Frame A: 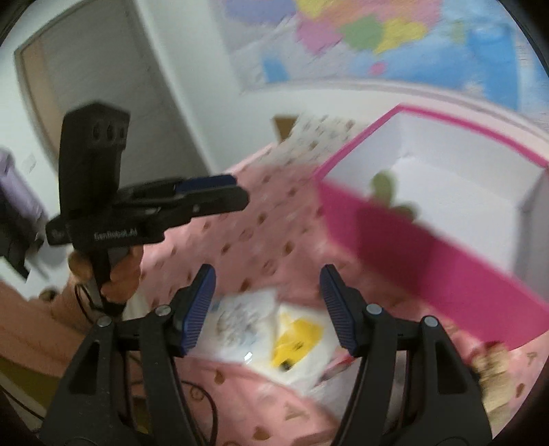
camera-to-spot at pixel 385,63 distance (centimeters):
25.6
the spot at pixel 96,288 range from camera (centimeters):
14.3
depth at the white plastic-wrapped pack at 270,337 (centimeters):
17.4
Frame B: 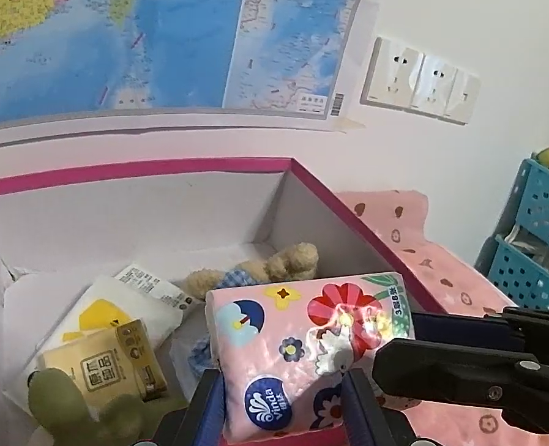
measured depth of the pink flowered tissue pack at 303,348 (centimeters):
11.7
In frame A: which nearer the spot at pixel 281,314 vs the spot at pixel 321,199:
spot at pixel 281,314
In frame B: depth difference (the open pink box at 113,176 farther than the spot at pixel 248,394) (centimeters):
18.7
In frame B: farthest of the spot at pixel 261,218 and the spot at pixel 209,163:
spot at pixel 261,218
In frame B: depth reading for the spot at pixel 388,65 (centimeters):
41.9
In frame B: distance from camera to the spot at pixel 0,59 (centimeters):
22.3
